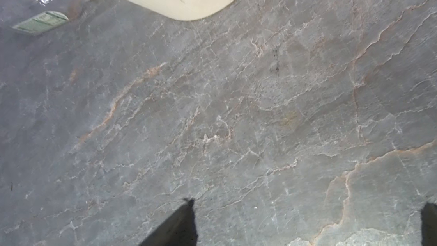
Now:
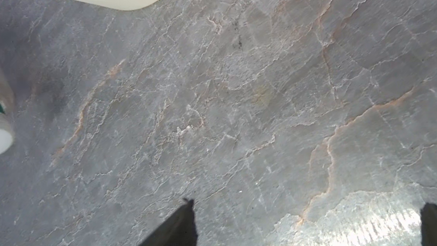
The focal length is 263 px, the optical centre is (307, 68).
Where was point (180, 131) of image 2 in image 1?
[206, 138]
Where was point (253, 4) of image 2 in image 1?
[294, 36]
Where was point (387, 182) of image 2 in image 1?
[399, 224]
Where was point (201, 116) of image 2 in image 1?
[229, 128]
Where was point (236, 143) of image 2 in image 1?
[258, 160]
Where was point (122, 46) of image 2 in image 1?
[166, 50]
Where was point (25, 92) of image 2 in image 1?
[64, 74]
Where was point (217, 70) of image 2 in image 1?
[251, 89]
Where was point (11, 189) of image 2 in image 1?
[30, 163]
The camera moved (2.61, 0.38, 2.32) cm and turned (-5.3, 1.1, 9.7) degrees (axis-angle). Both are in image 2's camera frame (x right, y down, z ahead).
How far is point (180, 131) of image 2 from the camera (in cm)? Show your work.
Same point in image 1: (206, 138)
Lens distortion: small, but non-square pixels can throw off triangulation
Depth by eye ~ 27.2 cm
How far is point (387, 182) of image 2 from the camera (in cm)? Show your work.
Same point in image 1: (399, 224)
Lens distortion: small, but non-square pixels can throw off triangulation
Depth by eye ~ 19.8 cm
